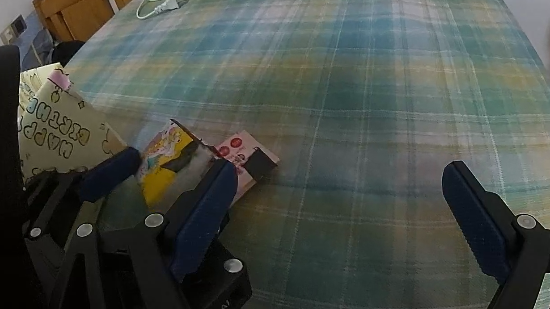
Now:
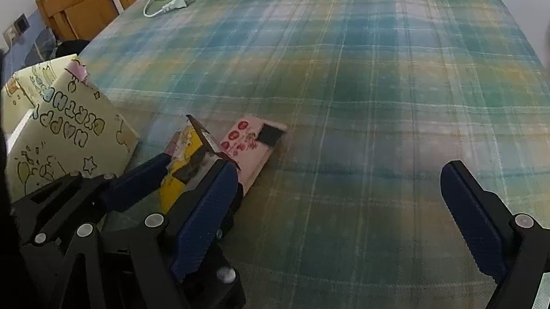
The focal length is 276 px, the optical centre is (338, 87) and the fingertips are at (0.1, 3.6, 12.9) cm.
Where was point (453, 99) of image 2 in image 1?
[451, 106]
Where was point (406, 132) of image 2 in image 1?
[401, 144]
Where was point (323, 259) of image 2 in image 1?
[311, 277]
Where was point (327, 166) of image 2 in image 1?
[316, 180]
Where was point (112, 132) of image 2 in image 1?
[98, 142]
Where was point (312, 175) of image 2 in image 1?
[300, 190]
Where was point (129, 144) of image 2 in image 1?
[115, 152]
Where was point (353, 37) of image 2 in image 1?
[347, 40]
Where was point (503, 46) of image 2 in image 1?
[504, 48]
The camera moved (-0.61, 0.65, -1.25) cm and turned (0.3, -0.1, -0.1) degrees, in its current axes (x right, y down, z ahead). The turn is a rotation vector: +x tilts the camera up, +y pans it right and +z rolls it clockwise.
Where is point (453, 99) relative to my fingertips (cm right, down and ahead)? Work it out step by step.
Match in image 1: (451, 106)
Lens distortion: small
With the camera's turn undone = (451, 106) rotated by (-0.3, 0.1, 0.1) degrees = (452, 108)
Parallax in y = 108 − 99 = 9 px, too small to triangulate
Depth ≈ 20.4 cm
Right of the camera ≈ 9.0 cm
Down from the camera ≈ 0.9 cm
From the fingertips = (right, down, depth) − fingertips = (9.0, 0.9, 20.4) − (0.1, 3.6, 12.9) = (8.9, -2.7, 7.5) cm
If I closed now, would that point be between the fingertips? no
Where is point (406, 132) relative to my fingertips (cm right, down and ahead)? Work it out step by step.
Match in image 1: (401, 144)
Lens distortion: small
With the camera's turn undone = (401, 144) rotated by (-0.3, 0.1, 0.1) degrees = (401, 146)
Parallax in y = 146 − 132 = 14 px
Pixels from centre = 146 − 87 = 59 px
Depth = (focal length × move down − pixels from centre × move ahead) / parallax = (276 × 0.65 − 59 × (-1.25)) / 14 = (179.4 − (-73.75)) / 14 = 253.15 / 14 = 18.1 cm
Right of the camera = (x − centre x) × depth / focal length = (406 − 338) × 18.1 / 276 = 4.5 cm
Down from the camera = (y − centre y) × depth / focal length = (132 − 87) × 18.1 / 276 = 3.0 cm
From the fingertips = (right, down, depth) − fingertips = (4.5, 3.0, 18.1) − (0.1, 3.6, 12.9) = (4.4, -0.6, 5.2) cm
If I closed now, would that point be between the fingertips? no
